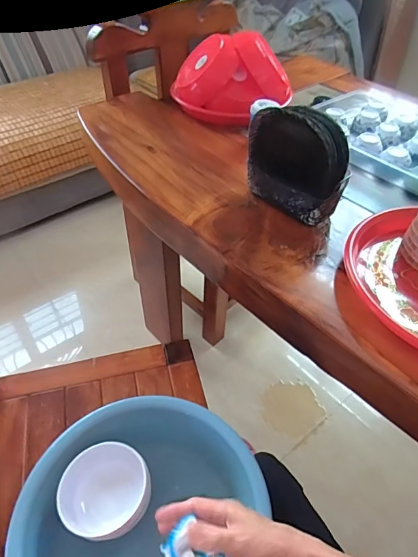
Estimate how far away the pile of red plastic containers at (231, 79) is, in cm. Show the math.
Opposite edges: (170, 88), (291, 87)
Actual size ≈ 26.7 cm
Size in the image = √((291 - 170)² + (88 - 87)²) = 121 px
Focal length ≈ 400 px
Distance = focal length × actual size / size in the image = 400 × 26.7 / 121 = 88.3 cm
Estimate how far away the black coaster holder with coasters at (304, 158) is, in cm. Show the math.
Opposite edges: (305, 106), (306, 225)
Actual size ≈ 17.9 cm
Size in the image = √((306 - 305)² + (225 - 106)²) = 119 px
Distance = focal length × actual size / size in the image = 400 × 17.9 / 119 = 60.2 cm
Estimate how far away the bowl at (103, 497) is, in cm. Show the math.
Opposite edges: (103, 441), (103, 540)
Actual size ≈ 13.2 cm
Size in the image = 540 - 441 = 99 px
Distance = focal length × actual size / size in the image = 400 × 13.2 / 99 = 53.3 cm
